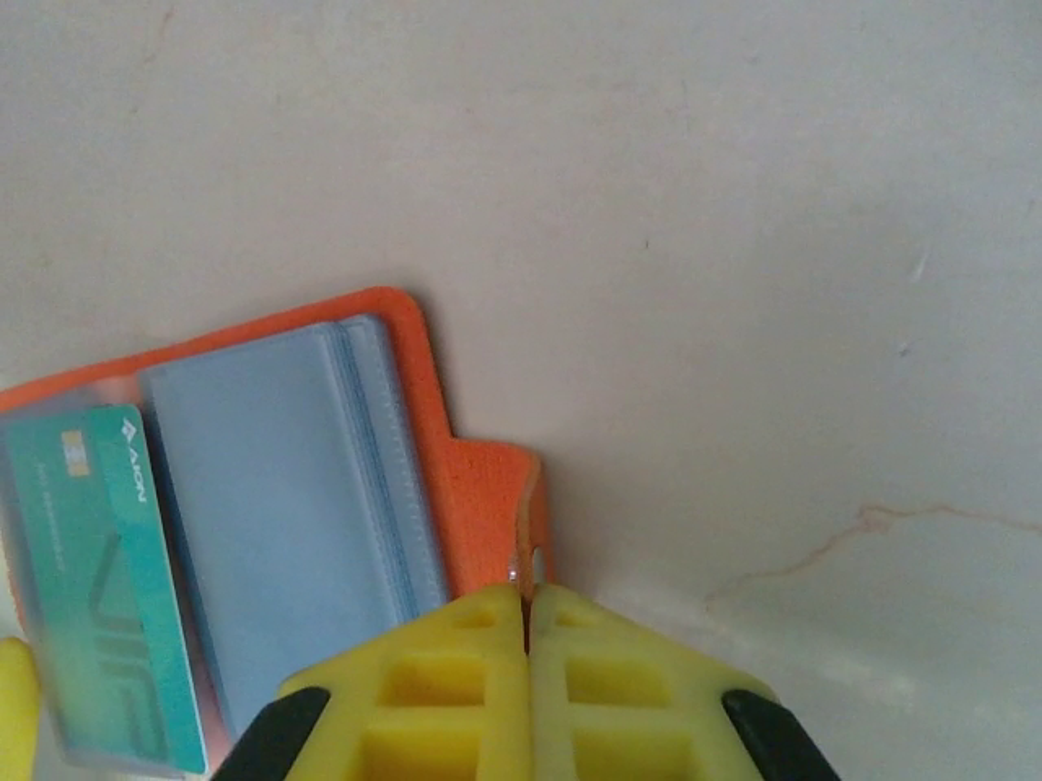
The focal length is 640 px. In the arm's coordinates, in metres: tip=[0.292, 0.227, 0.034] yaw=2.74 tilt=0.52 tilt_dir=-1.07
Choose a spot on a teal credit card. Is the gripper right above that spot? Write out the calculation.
Teal credit card: at (91, 568)
Going straight down, the gripper lands at: (575, 565)
Error right in the picture ≈ -0.118 m
Error up in the picture ≈ -0.017 m
Picture right, in the arm's axes = (cos(yaw), sin(yaw)) = (cos(2.74), sin(2.74)) = (-0.920, 0.391)
Picture up, in the arm's axes = (-sin(yaw), cos(yaw)) = (-0.391, -0.920)
Move = error right * picture right + error up * picture up = -0.118 * (-0.920, 0.391) + (-0.017) * (-0.391, -0.920) = (0.115, -0.030) m
Goal = tip + move = (0.292, 0.227) + (0.115, -0.030) = (0.407, 0.197) m
Length of the move = sqrt(0.115^2 + (-0.030)^2) = 0.119 m
Lined up (within 0.02 m)? 0.119 >= 0.02, so no
